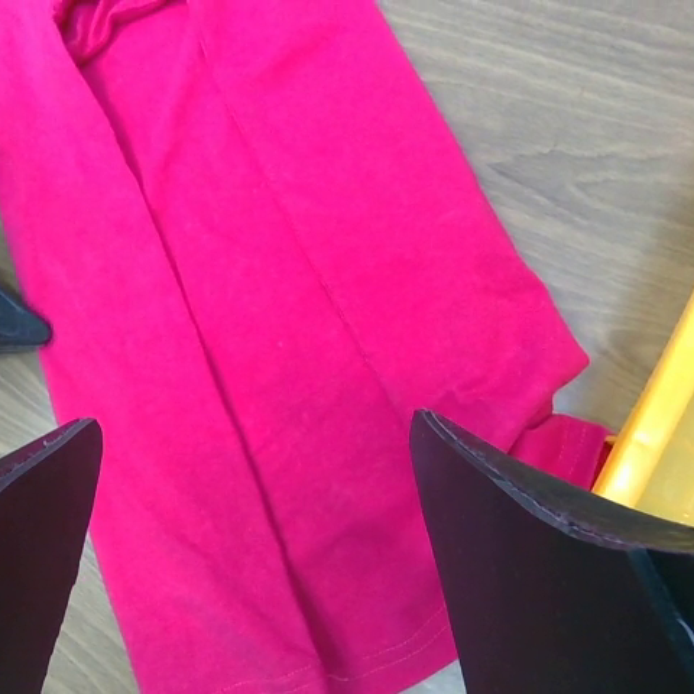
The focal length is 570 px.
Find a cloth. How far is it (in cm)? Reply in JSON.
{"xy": [265, 256], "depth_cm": 30.7}
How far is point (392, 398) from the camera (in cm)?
27.9
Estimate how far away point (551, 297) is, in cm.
26.9
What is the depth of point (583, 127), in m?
0.274
